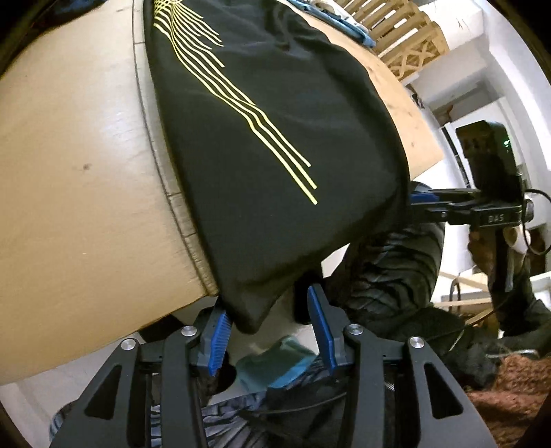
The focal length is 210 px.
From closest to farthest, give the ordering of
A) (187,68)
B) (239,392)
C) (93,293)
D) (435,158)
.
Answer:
(93,293)
(187,68)
(435,158)
(239,392)

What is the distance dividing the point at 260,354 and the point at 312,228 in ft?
1.63

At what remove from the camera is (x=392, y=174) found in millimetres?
163

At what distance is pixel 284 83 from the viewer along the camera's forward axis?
0.446 feet

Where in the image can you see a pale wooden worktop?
(79, 193)

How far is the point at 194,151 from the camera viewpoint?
92 millimetres

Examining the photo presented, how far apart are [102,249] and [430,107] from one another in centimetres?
540.4

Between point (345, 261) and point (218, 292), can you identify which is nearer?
point (218, 292)

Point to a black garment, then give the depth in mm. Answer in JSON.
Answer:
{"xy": [276, 145], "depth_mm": 114}

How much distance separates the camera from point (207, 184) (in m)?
0.09

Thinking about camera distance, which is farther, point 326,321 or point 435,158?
point 435,158

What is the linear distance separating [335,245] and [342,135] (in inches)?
3.41

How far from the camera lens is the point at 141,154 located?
87 millimetres

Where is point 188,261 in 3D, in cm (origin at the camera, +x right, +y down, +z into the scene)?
(-3.8, 1.2, 9.0)

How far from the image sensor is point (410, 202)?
0.576ft

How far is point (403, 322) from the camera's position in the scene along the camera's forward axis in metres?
0.25

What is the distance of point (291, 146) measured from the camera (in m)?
0.12

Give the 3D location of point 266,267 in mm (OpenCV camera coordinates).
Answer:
(-2, 16, 100)

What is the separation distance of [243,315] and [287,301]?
0.53 m
